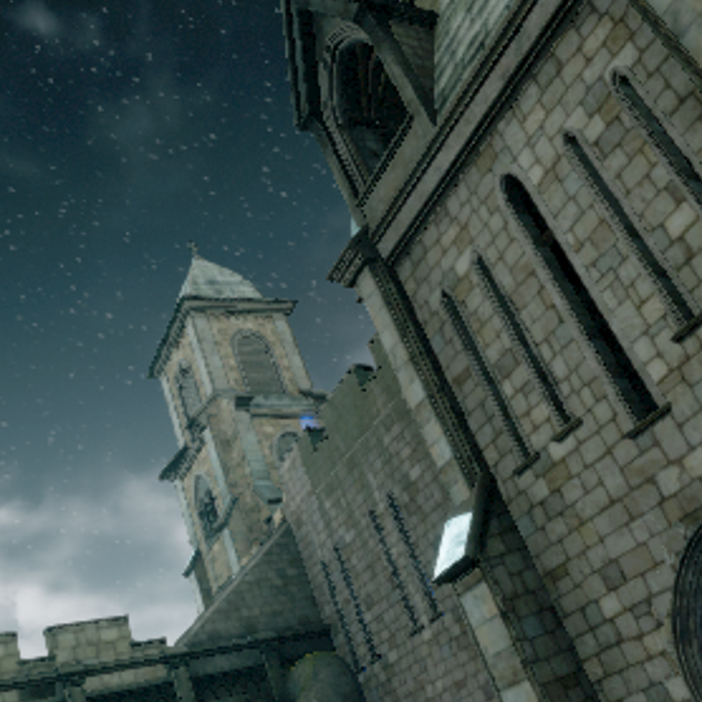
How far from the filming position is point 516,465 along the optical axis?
43.1 ft

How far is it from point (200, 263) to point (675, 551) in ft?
109

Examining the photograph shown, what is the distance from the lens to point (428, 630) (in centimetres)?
1995

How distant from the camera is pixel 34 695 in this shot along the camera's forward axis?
1852 cm

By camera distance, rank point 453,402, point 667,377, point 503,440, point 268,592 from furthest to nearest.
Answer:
point 268,592 > point 453,402 > point 503,440 > point 667,377

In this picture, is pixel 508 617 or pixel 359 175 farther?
pixel 359 175

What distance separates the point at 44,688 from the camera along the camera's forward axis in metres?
18.7

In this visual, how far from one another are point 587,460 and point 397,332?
4.36 metres

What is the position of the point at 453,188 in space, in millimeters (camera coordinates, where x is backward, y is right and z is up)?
(-14692, 1648, 2656)

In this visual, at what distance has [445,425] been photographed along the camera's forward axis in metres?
13.9

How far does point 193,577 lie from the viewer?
3277 cm

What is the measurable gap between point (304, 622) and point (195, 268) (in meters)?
21.4

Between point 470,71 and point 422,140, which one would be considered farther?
point 422,140

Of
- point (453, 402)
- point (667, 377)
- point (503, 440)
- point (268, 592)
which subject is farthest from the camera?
point (268, 592)

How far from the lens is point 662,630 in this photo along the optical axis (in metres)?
10.8

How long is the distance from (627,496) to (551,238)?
7210 millimetres

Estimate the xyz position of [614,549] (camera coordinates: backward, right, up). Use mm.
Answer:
(-11536, 3647, -2852)

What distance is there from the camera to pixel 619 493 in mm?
11525

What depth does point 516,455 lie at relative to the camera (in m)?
13.1

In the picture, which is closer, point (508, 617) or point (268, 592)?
point (508, 617)

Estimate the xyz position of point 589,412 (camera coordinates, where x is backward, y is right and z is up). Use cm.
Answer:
(-1204, 335, -98)

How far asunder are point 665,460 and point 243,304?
2846 centimetres

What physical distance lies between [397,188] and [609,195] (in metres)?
4.30
